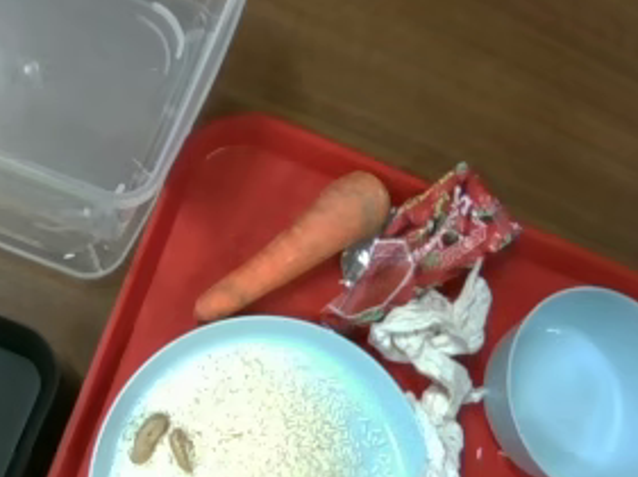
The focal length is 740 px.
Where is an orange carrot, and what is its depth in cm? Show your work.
Position in the image: (343, 219)
Edge pixels: (205, 291), (385, 190)
Size in pixels = √((385 - 205)² + (291 - 190)²) = 206 px
Real size ≈ 11.7 cm
Depth = focal length · real size / size in pixels = 740 · 11.7 / 206 = 42.0 cm
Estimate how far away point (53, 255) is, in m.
0.405
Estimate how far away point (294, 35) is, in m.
0.475
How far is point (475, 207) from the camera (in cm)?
44.5
